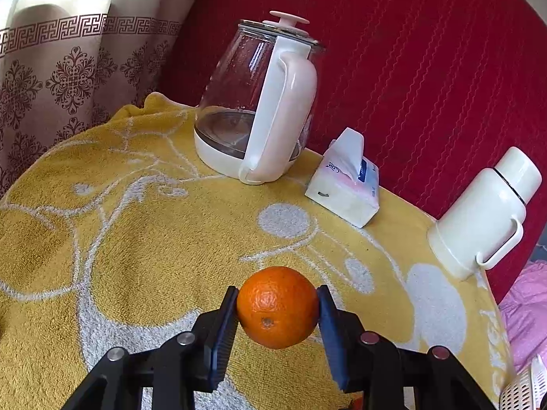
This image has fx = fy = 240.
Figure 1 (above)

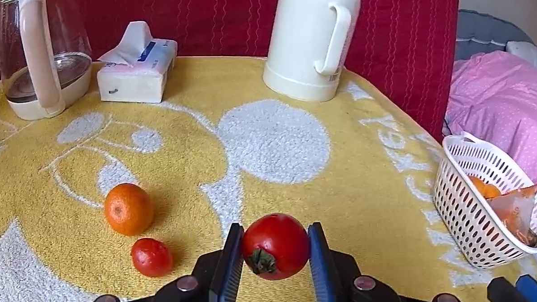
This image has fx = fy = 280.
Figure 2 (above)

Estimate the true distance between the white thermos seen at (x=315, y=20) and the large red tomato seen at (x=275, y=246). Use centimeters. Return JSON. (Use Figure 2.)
{"value_cm": 33}
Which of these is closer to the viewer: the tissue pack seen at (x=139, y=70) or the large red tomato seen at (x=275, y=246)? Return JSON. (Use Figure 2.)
{"value": "large red tomato"}
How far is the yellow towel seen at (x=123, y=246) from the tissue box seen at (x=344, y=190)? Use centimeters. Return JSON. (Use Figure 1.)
{"value_cm": 25}
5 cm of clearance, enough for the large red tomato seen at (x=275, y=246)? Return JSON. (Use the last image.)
{"value": true}
